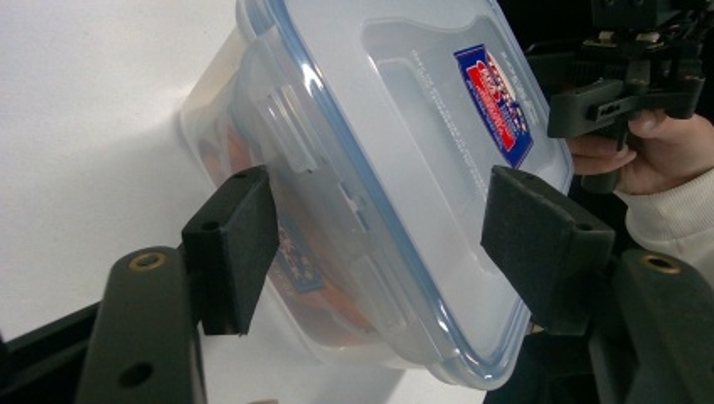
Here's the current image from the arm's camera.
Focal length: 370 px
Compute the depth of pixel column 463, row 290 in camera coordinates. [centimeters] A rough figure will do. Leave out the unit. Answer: 10
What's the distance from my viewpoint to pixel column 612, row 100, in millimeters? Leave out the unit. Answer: 201
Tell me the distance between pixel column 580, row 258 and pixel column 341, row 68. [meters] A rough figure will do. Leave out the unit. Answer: 0.07
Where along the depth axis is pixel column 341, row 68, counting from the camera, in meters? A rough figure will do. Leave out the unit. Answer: 0.09
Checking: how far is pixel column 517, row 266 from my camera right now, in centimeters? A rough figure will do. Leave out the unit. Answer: 9
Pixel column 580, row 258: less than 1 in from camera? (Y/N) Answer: N
